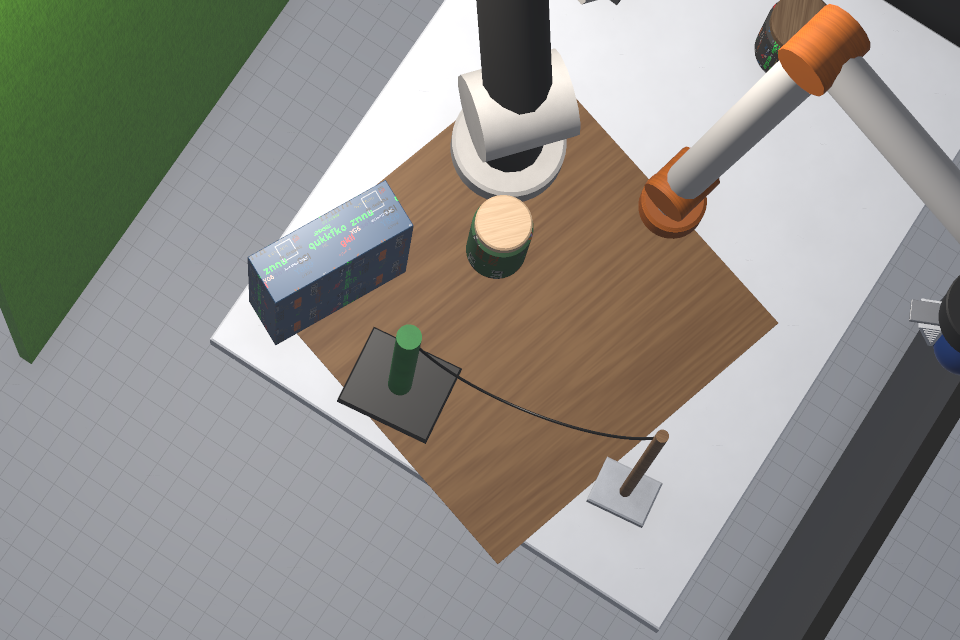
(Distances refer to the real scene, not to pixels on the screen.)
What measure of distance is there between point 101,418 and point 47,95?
33.34 inches

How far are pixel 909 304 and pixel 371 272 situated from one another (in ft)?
4.161

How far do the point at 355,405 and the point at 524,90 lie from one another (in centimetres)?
40.0

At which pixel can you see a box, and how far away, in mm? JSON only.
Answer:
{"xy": [329, 262], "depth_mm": 2926}

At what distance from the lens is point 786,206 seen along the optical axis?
3178mm

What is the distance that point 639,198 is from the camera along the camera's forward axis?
10.362ft

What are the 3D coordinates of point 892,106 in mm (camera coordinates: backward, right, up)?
(-2500, 363, 188)

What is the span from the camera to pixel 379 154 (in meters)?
3.160

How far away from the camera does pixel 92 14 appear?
317.1 cm

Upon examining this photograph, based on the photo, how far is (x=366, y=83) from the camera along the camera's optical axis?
4.090 meters

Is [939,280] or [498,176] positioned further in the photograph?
[939,280]

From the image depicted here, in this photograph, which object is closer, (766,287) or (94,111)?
(766,287)

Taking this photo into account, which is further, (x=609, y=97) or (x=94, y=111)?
(x=94, y=111)

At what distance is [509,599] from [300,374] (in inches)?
36.48

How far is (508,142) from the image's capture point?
9.777 ft

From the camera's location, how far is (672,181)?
3.029 meters

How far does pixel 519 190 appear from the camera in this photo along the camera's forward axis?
3.123 metres

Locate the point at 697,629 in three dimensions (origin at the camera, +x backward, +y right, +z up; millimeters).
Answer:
(-3937, 302, -429)
